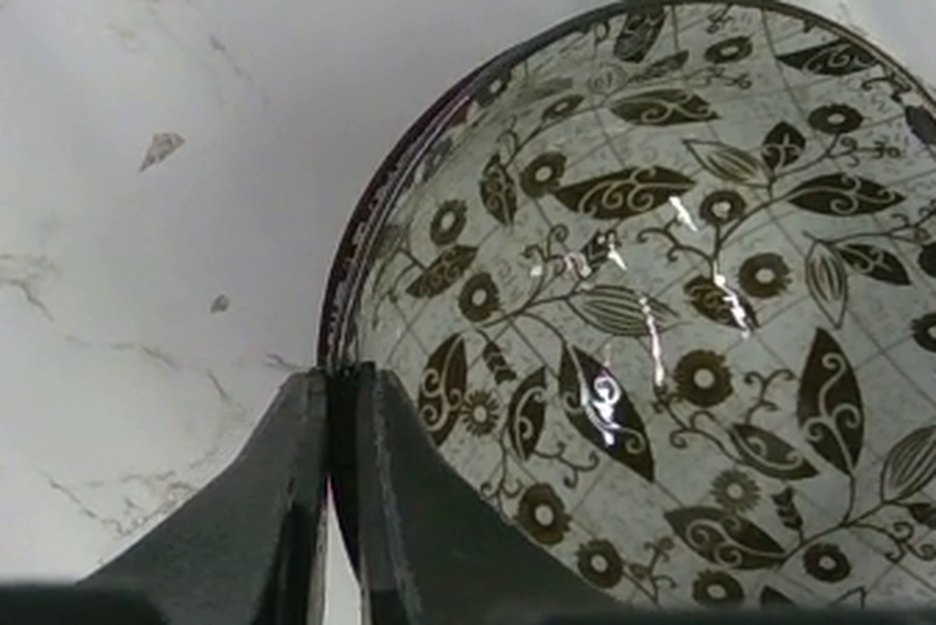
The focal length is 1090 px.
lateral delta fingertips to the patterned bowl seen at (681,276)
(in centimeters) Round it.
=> 6 centimeters right
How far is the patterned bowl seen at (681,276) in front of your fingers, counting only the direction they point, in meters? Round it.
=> approximately 0.05 meters
